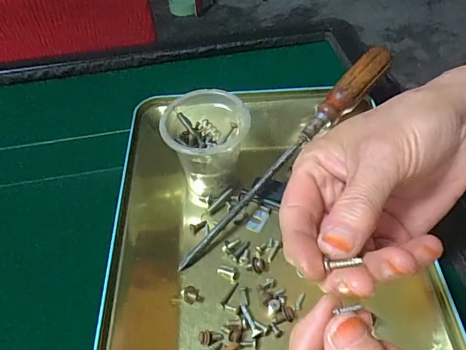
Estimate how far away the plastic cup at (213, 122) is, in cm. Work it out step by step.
Edge pixels: (204, 89), (204, 197)
Actual span ≈ 8.5 cm
Span in the image = 197 − 89 = 108 px
Focal length ≈ 390 px
Depth = focal length × actual span ÷ span in the image = 390 × 8.5 ÷ 108 = 30.7 cm
